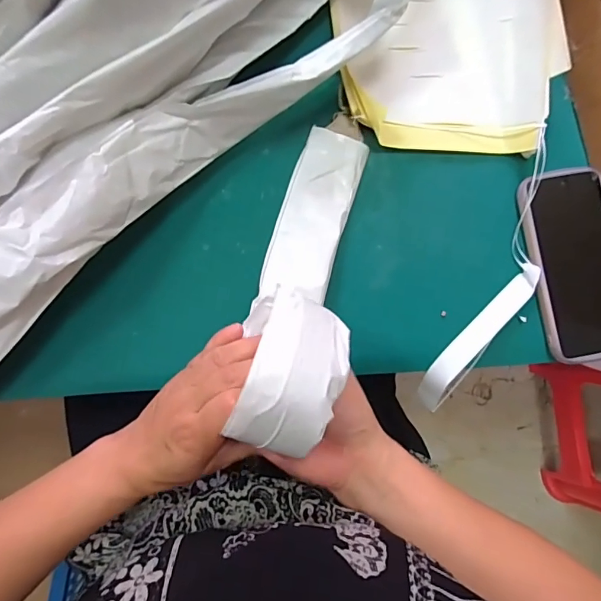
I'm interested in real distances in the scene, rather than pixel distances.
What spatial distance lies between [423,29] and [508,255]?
21.8cm

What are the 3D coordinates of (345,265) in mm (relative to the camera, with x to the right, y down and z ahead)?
(40, -31, 397)

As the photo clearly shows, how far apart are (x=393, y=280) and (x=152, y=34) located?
265 mm

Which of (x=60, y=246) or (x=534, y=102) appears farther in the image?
(x=534, y=102)

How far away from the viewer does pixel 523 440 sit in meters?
1.17

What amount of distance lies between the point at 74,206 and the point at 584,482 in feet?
3.93

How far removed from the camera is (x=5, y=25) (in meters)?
0.30

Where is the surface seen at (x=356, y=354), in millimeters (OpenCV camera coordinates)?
(48, 47, 392)

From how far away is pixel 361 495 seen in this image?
31.4 centimetres

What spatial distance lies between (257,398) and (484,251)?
27.5 cm

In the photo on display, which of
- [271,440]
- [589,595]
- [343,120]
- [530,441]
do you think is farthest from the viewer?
[530,441]

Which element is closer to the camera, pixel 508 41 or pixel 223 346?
pixel 223 346

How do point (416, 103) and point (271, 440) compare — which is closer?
point (271, 440)

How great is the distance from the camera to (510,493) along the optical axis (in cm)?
115.7

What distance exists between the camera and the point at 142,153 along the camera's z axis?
1.091 ft

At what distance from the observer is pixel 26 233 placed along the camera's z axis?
0.30 m

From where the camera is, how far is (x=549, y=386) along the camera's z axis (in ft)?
3.76

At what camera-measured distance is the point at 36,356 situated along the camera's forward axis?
36.6 centimetres

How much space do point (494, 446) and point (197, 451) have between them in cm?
108.5

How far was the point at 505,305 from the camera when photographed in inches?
15.83

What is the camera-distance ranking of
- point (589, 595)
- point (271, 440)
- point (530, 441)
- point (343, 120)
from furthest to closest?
point (530, 441), point (343, 120), point (589, 595), point (271, 440)

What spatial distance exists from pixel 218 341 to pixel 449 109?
0.971ft

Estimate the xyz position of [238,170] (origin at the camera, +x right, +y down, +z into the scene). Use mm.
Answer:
(-54, -113, 396)
